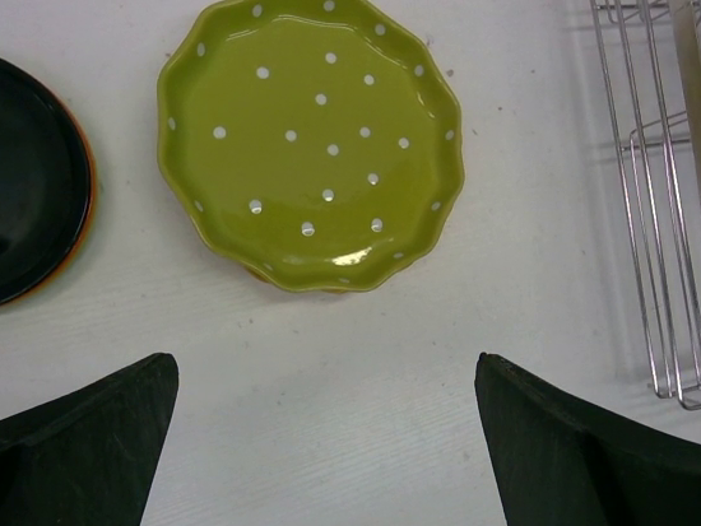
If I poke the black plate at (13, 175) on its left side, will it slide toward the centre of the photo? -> Yes.
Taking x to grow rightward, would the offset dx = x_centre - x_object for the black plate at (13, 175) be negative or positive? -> Positive.
